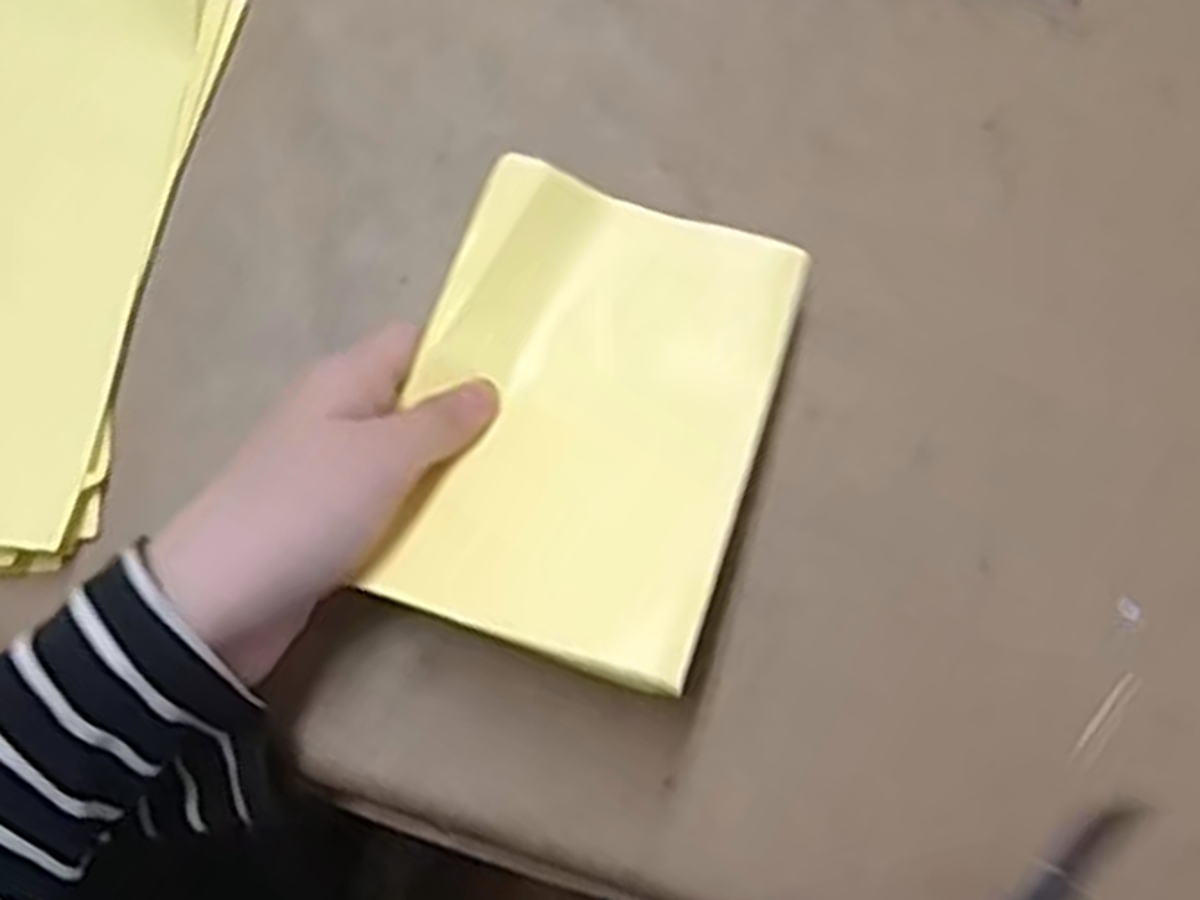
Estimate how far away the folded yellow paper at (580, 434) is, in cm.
38.6
